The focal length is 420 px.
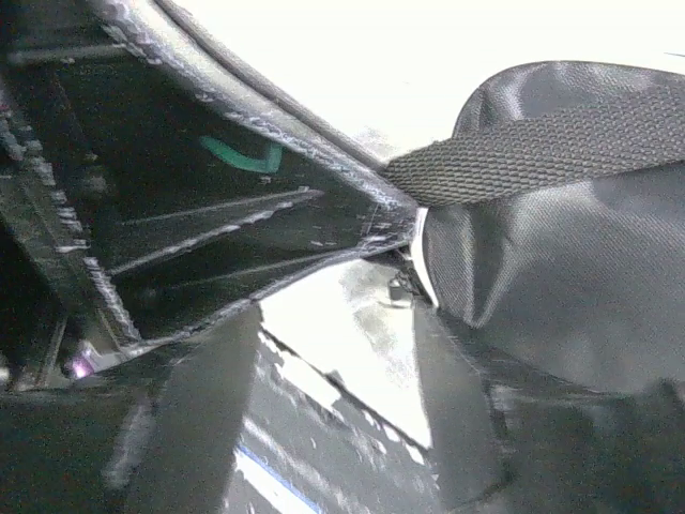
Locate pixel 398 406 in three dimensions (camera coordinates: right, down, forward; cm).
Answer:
(2.1, 6.5, 18.0)

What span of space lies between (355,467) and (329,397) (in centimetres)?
3.4

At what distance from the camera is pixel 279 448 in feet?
0.670

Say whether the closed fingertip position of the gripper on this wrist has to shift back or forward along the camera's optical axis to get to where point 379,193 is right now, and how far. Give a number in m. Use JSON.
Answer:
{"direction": "back", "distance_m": 0.038}

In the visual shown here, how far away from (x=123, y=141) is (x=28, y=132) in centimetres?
1.7

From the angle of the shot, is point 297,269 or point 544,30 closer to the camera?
point 297,269

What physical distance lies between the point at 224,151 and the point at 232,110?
0.041 feet

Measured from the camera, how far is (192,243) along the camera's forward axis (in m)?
0.093

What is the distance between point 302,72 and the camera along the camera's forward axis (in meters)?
0.174

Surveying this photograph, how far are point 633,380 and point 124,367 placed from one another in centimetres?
15.0

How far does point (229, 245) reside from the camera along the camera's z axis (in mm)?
105

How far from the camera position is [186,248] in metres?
0.094

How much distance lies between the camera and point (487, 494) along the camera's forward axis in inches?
2.82

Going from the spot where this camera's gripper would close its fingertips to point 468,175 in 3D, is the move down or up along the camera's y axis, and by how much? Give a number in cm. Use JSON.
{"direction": "up", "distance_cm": 4.1}

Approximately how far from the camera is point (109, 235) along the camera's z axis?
8.8cm

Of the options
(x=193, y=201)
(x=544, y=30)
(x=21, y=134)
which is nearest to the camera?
(x=21, y=134)

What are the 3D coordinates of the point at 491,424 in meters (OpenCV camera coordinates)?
(0.022, 0.026, 0.064)

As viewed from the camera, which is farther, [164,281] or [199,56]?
[164,281]

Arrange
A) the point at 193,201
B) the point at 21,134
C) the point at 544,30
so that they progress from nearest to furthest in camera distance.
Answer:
the point at 21,134 < the point at 193,201 < the point at 544,30

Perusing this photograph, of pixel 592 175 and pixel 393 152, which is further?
pixel 393 152

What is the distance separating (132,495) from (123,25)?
0.074 metres

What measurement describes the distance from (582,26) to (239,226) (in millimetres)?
127

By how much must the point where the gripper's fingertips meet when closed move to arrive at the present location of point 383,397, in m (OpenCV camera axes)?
(0.020, 0.043, 0.033)

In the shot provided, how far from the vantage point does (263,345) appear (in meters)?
0.200

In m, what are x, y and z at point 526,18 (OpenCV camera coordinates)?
(0.059, -0.080, 0.141)

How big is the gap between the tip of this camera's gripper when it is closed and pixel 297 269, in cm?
3.9

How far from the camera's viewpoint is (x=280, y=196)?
10.1 centimetres
